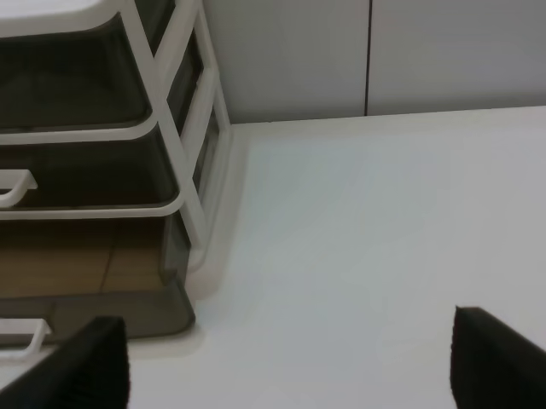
What is the distance between the camera and the drawer near (93, 302) (millimeters)?
Answer:
433 millimeters
Could you estimate how far the point at (331, 69) is from the camera (millimeters)?
Answer:
646 millimeters
am i right that the point at (102, 338) is further from camera than the point at (534, 316)
True or false?
Answer:
false
the camera and the point at (396, 260) less than 200 millimeters apart? True or false?
Answer:
false
Are the camera and the point at (435, 318) separated by more than 310 millimeters? True or false?
Answer:
true
From where the camera is, is the point at (504, 28) the more distant one compared to the point at (287, 374)? True or false?
Answer:
true
